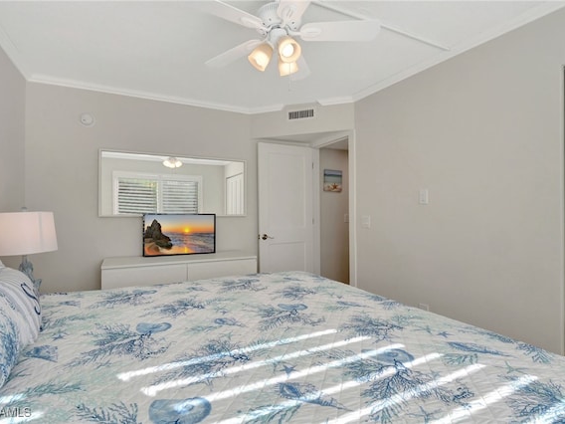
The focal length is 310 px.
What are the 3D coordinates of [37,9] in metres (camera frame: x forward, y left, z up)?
(1.91, 1.52, 1.25)

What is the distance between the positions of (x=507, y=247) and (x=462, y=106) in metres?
1.07

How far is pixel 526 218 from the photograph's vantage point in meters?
1.99

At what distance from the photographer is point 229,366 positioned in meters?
0.98

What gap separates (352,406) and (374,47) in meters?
2.41

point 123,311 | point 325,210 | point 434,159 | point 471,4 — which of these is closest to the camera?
point 123,311

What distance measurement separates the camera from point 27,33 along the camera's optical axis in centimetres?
215

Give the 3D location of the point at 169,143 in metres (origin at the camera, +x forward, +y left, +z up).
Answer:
(3.36, 1.22, 0.74)

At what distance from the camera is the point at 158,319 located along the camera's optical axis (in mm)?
1401

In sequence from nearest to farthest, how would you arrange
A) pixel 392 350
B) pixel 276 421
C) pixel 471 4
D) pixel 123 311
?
pixel 276 421 < pixel 392 350 < pixel 123 311 < pixel 471 4

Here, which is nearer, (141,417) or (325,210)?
(141,417)

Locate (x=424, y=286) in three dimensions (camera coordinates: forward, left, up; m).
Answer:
(2.64, -1.20, -0.63)

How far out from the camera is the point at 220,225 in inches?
141

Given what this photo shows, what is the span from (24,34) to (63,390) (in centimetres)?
249

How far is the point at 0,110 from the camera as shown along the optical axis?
2213 millimetres

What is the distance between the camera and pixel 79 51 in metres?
2.38

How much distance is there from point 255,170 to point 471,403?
3.27 metres

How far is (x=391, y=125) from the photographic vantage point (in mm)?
2946

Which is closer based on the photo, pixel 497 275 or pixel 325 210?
pixel 497 275

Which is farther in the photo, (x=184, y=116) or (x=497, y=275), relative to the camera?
(x=184, y=116)

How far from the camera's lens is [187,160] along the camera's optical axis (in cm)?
344

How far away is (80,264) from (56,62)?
180cm

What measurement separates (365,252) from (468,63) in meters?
1.87
